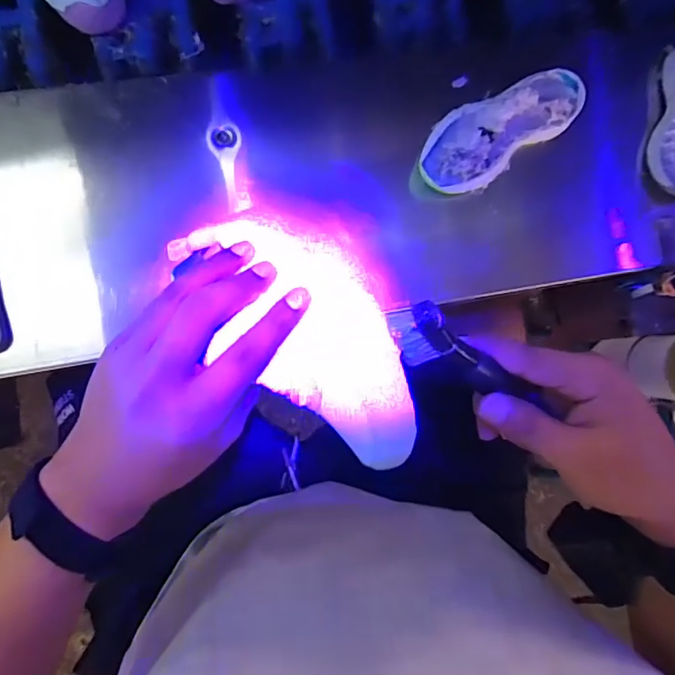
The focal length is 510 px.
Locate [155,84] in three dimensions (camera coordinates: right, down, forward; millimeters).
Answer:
(-166, -230, 445)

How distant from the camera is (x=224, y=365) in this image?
246 millimetres

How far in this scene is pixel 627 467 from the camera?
0.297 m

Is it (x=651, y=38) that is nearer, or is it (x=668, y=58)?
(x=668, y=58)

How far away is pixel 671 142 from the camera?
20.62 inches

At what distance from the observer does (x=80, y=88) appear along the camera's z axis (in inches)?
17.16

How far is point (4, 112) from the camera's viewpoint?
0.421 m

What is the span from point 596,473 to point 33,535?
310mm

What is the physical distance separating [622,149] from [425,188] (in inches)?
11.07

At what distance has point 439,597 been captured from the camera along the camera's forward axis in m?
0.333

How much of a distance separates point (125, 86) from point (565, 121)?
40.6 centimetres

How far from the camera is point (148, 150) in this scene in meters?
0.451

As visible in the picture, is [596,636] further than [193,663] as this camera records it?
Yes

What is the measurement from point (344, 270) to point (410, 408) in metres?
0.296

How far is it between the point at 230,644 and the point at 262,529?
119 mm

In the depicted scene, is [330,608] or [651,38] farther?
[651,38]

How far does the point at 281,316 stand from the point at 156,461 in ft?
0.302

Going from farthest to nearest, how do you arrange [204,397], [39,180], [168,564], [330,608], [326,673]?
[168,564]
[39,180]
[330,608]
[326,673]
[204,397]

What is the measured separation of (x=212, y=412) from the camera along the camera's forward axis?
0.815 feet

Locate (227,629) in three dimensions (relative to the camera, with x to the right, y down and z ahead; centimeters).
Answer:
(-6.7, 17.1, 31.2)

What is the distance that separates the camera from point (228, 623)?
315mm

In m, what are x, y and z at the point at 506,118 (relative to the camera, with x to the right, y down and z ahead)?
(0.152, -0.201, 0.465)

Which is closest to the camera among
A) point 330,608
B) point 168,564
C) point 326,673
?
point 326,673
